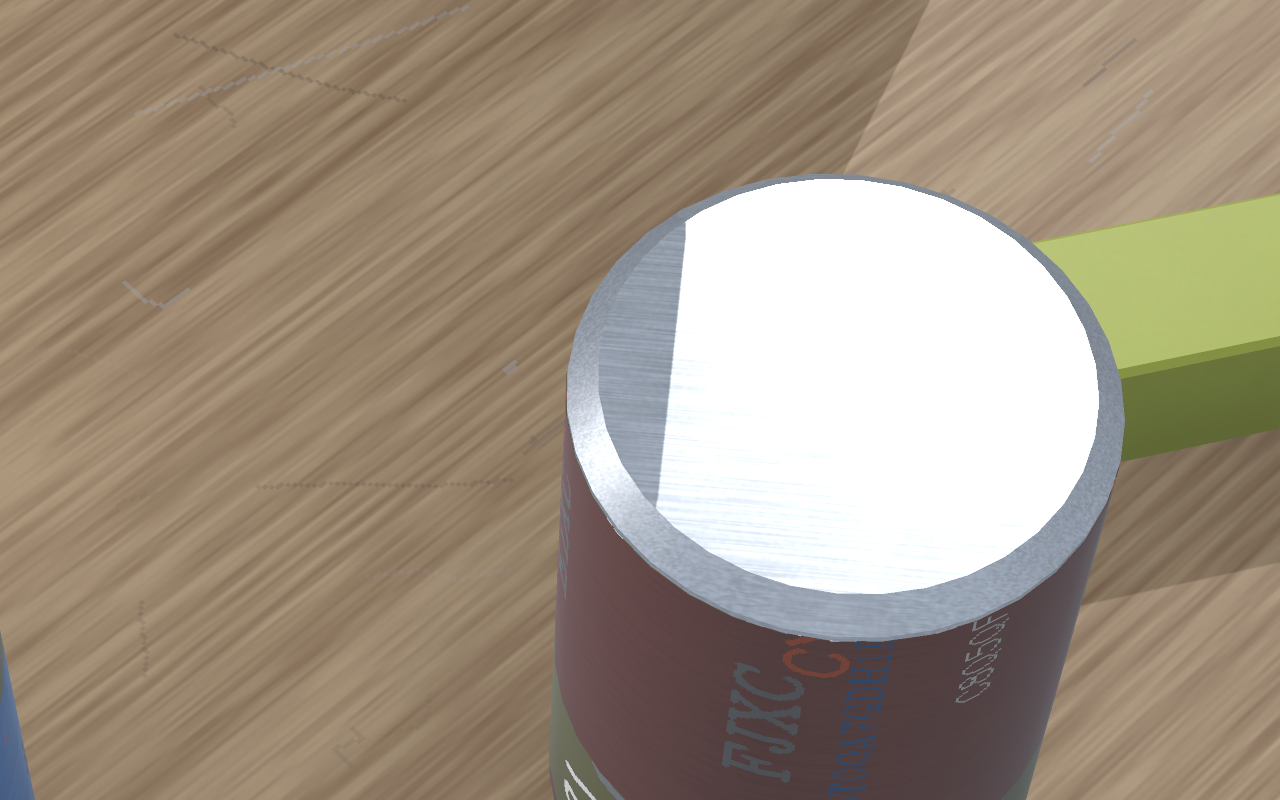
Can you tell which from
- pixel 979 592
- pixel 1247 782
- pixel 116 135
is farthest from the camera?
pixel 116 135

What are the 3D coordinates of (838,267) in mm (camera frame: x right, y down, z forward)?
(27, -18, 484)

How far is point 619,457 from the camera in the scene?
46.6 cm

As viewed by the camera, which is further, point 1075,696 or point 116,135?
point 116,135

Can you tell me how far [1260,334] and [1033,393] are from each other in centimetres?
11.8

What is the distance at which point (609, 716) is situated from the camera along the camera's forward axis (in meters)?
0.504

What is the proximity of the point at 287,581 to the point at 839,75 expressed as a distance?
0.142m

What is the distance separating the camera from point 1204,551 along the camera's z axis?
592 millimetres

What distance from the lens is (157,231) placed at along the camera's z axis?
0.619 meters

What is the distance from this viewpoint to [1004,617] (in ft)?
1.522

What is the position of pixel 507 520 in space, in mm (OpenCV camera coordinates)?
(-22, 20, 589)

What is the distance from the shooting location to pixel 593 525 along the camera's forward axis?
1.551 feet

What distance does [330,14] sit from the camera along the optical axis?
0.647 m

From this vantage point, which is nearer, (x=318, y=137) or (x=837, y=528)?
(x=837, y=528)

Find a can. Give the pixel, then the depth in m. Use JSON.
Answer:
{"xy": [825, 501], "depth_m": 0.463}

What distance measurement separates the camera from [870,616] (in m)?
0.456

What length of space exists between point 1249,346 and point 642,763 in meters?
0.138

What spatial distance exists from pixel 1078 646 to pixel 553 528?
87 millimetres
